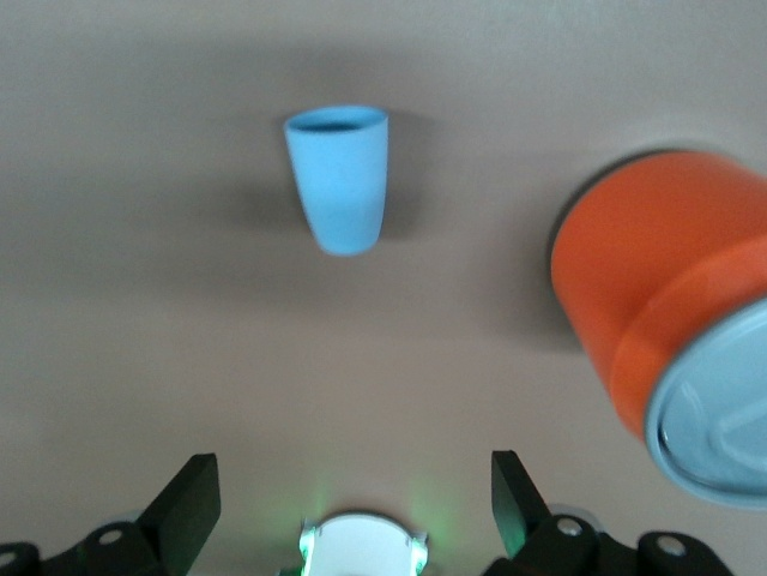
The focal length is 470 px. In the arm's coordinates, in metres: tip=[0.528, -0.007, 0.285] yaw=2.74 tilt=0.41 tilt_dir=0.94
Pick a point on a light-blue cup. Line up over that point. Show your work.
Light-blue cup: pixel (337, 143)
Spot straight below the gripper: (402, 200)
Error right in the image ≈ -0.043 m
Error up in the image ≈ 0.062 m
Image right, in the arm's axes = (cos(yaw), sin(yaw)) = (cos(2.74), sin(2.74)) = (-0.920, 0.391)
Image up, in the arm's axes = (-sin(yaw), cos(yaw)) = (-0.391, -0.920)
Move = error right · image right + error up · image up = -0.043 · (-0.920, 0.391) + 0.062 · (-0.391, -0.920) = (0.015, -0.074) m
Goal = tip + move = (0.528, -0.007) + (0.015, -0.074) = (0.543, -0.081) m
Distance to move = √(0.015² + (-0.074)²) = 0.076 m
Lined up before moving (within 0.02 m)? 0.076 ≥ 0.02, so no
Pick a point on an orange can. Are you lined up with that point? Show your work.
Orange can: pixel (659, 252)
Spot straight below the gripper: (402, 200)
Error right in the image ≈ 0.164 m
Error up in the image ≈ 0.014 m (measured in the arm's xy plane; from this camera angle, the point appears below the landing spot)
Image right, in the arm's axes = (cos(yaw), sin(yaw)) = (cos(2.74), sin(2.74)) = (-0.920, 0.391)
Image up, in the arm's axes = (-sin(yaw), cos(yaw)) = (-0.391, -0.920)
Move = error right · image right + error up · image up = 0.164 · (-0.920, 0.391) + 0.014 · (-0.391, -0.920) = (-0.156, 0.051) m
Goal = tip + move = (0.528, -0.007) + (-0.156, 0.051) = (0.372, 0.044) m
Distance to move = √((-0.156)² + 0.051²) = 0.164 m
Lined up (within 0.02 m)? 0.164 ≥ 0.02, so no
